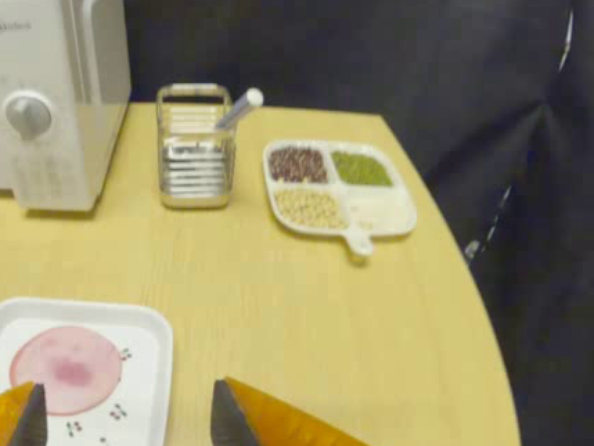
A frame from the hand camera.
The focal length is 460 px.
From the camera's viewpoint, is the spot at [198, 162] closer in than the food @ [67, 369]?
no
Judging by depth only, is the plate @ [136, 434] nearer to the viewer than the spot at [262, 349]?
yes
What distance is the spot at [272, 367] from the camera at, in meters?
approx. 0.311 m
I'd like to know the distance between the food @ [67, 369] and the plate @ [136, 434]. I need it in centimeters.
approx. 7.4 cm
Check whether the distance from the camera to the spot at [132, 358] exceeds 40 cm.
no
